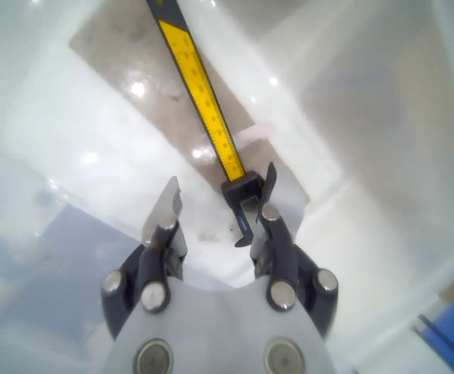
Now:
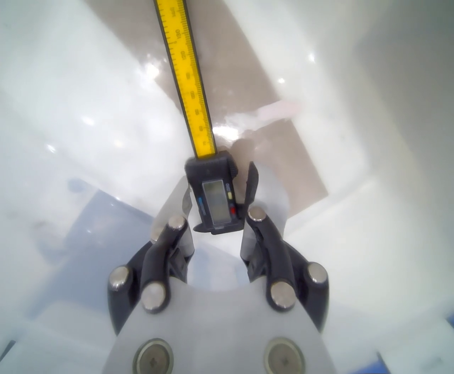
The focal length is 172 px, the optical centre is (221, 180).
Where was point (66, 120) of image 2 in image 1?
[39, 134]
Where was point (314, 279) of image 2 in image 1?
on the gripper
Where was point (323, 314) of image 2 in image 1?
on the gripper
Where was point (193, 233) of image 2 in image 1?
hidden
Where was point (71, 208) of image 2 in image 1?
[36, 221]
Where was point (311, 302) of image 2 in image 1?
on the gripper
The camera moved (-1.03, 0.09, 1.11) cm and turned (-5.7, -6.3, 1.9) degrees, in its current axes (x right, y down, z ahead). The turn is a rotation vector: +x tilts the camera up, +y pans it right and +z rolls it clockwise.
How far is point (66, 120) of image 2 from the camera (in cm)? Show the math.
In image 1: (39, 134)
Lens distortion: too large to triangulate
Depth by eye ≈ 11.3 cm
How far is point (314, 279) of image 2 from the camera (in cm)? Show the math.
In image 1: it moves with the camera, so can't triangulate
Depth by eye ≈ 6.5 cm
